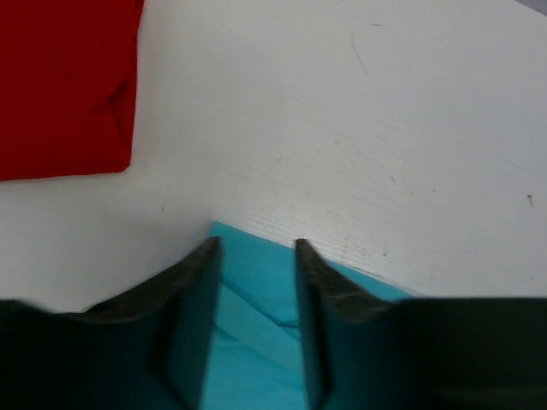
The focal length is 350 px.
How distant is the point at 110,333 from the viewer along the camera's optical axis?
60 mm

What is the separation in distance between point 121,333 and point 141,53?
0.804ft

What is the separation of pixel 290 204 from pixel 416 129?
0.123 m

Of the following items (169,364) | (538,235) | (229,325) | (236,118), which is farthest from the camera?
(538,235)

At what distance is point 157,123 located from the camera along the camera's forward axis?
0.252 metres

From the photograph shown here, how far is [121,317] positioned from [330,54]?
26.6 centimetres

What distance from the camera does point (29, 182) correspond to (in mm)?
235

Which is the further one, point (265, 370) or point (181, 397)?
point (265, 370)

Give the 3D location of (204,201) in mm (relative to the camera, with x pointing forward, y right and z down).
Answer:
(251, -50, -2)

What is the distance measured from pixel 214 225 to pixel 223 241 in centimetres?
1.3

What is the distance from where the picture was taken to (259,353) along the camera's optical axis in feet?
0.794

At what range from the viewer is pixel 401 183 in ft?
0.907

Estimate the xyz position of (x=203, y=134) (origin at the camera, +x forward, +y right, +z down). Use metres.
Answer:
(0.257, -0.052, -0.053)

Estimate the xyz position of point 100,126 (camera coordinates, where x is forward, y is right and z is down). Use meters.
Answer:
(0.208, -0.105, -0.048)

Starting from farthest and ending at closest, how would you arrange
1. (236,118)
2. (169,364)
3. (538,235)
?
(538,235) → (236,118) → (169,364)

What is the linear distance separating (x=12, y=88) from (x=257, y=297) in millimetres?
201

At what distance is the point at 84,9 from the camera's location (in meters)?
0.212

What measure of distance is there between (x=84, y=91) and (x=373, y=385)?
218 mm

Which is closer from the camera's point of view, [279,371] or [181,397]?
[181,397]

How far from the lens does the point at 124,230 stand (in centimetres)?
24.1

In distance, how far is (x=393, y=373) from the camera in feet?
0.179

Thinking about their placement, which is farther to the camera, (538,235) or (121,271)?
(538,235)

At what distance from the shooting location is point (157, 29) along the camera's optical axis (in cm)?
25.9
